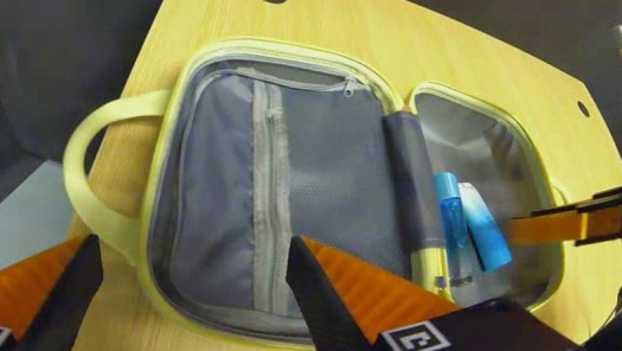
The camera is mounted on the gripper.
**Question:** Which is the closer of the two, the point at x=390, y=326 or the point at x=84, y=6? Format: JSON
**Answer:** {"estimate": "point at x=390, y=326"}

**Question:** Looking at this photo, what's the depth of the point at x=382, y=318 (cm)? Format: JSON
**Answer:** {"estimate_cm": 10.8}

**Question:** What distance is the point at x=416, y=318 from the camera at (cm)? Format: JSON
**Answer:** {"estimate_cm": 10.7}

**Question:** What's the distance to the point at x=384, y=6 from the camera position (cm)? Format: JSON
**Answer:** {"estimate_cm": 63.8}

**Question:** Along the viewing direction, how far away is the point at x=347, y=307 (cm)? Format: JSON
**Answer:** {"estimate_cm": 11.5}

